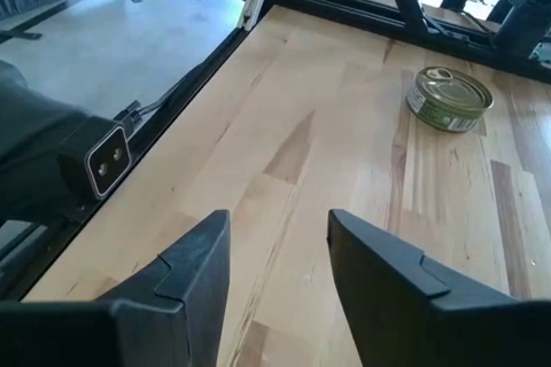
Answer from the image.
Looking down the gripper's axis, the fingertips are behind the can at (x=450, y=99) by 306 mm.
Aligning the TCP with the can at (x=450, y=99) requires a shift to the right.
